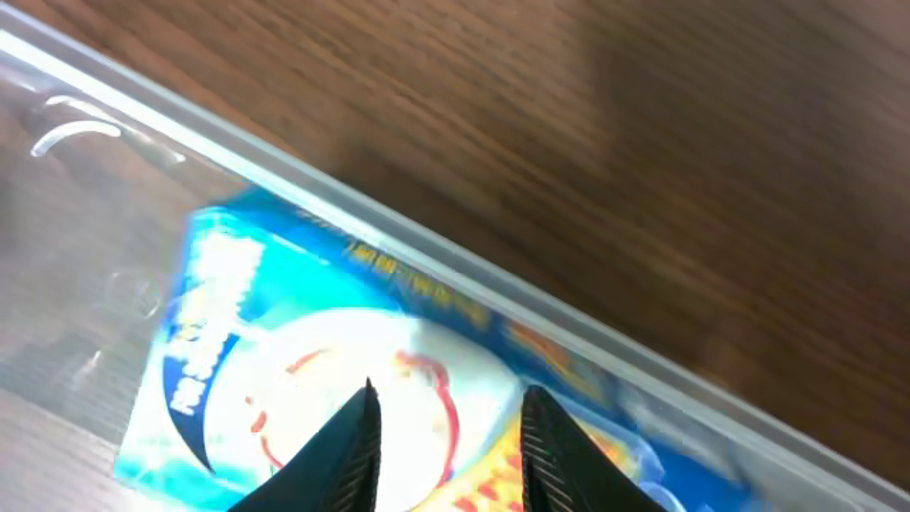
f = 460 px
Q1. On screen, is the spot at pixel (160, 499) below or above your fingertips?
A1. The spot at pixel (160, 499) appears below the fingertips in the photo.

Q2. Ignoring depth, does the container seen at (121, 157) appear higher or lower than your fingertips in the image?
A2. The container seen at (121, 157) is higher in the image.

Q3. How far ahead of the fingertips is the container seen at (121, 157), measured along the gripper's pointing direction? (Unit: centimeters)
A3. Looks like 9.8 cm.

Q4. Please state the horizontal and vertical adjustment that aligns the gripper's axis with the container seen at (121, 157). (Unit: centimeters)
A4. In the tool frame, pointing the fingers straight at the container seen at (121, 157) calls for a shift of 12.4 cm to the left and 3.3 cm up.

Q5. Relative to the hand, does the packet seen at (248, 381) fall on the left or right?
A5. Left, that's it.

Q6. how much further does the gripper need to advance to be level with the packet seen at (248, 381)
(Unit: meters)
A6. Roughly 0.017 m ahead of the tips.

